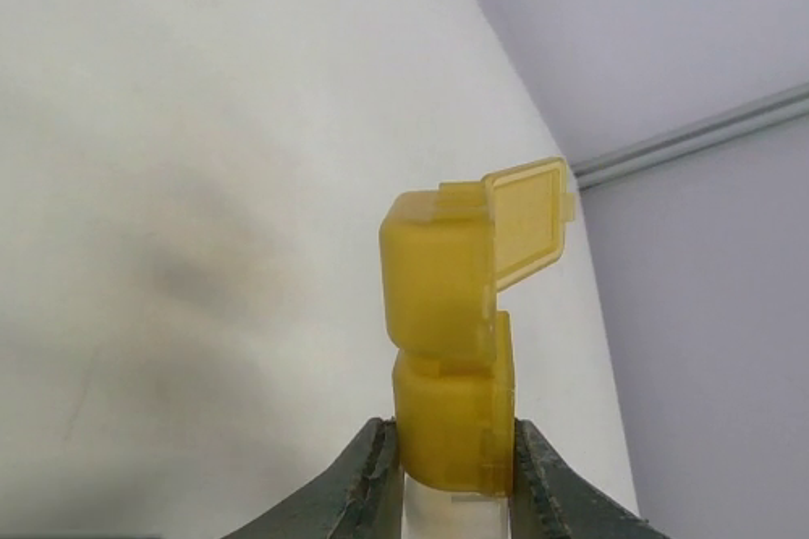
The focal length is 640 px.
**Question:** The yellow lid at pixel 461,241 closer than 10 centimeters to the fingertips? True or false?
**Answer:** True

